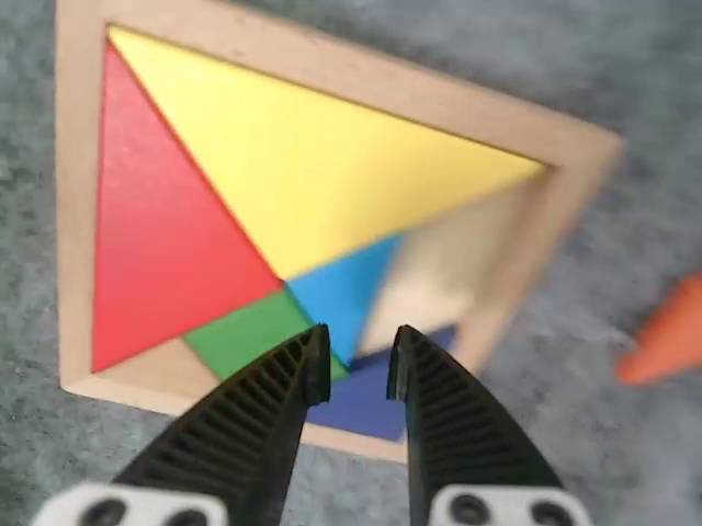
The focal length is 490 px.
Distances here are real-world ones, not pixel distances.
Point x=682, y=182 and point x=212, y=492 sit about 0.126 m from each other.
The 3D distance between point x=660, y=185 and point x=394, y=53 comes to 0.075 m.
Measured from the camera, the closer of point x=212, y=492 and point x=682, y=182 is point x=212, y=492.
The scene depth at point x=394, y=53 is 0.109 m.
